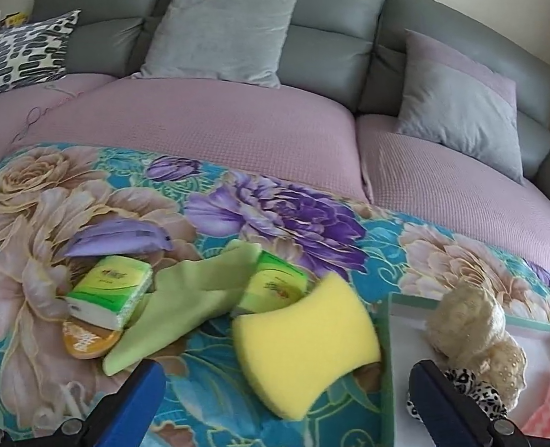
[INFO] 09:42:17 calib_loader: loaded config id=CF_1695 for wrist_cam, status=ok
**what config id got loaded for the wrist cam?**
CF_1695

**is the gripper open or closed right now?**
It's open, with the two fingers well apart.

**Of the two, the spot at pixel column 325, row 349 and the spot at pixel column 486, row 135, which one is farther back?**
spot at pixel column 486, row 135

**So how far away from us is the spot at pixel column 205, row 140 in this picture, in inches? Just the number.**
19

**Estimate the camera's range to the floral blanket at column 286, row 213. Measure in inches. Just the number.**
14

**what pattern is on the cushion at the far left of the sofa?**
black and white print

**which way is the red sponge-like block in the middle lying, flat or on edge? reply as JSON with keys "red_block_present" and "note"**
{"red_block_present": false, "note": "the sponge-like block near the middle is yellow, not red"}

